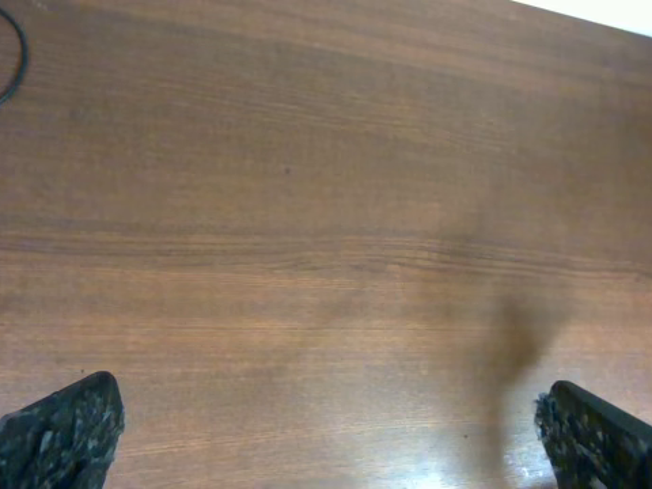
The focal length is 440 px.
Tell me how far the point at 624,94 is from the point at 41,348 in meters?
0.848

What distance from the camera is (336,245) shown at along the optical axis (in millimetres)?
493

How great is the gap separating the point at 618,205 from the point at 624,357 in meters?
0.217

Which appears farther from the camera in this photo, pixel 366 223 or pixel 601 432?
pixel 366 223

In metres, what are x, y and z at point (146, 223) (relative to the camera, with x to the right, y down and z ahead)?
(-0.178, -0.021, 0.443)

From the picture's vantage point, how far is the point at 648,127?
67.8cm

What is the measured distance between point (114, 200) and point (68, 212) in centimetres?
4.2

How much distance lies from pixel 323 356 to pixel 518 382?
24.4 cm

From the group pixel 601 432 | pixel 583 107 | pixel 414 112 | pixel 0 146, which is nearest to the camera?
pixel 601 432

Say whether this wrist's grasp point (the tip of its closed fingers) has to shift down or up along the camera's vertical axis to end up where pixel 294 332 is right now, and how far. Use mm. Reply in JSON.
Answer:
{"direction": "down", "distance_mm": 57}

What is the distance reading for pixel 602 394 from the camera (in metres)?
0.549

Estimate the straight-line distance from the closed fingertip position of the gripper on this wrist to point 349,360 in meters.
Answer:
0.386

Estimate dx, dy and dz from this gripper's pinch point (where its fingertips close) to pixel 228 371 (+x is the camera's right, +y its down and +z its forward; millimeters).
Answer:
(-97, 91, 340)

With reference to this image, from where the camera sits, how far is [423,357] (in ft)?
1.616

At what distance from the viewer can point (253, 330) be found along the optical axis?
1.474 ft

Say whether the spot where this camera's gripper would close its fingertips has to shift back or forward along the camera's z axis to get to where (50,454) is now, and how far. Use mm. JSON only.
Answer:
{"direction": "back", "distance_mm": 22}

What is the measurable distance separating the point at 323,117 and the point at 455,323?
11.36 inches

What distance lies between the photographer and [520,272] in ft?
1.812

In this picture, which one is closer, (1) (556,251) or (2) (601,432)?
(2) (601,432)

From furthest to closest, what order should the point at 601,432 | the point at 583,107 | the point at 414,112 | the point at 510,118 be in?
the point at 583,107 > the point at 510,118 > the point at 414,112 > the point at 601,432

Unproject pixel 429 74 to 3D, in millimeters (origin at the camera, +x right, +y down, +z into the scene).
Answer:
(138, -226, 579)

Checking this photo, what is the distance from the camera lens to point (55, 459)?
75mm

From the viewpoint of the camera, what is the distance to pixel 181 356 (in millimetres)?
426

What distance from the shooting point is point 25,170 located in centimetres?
42.4

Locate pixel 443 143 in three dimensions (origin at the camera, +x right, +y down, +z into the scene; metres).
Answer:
(0.152, -0.130, 0.562)

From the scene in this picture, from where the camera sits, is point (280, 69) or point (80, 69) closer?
point (80, 69)

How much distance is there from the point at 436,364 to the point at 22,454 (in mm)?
474
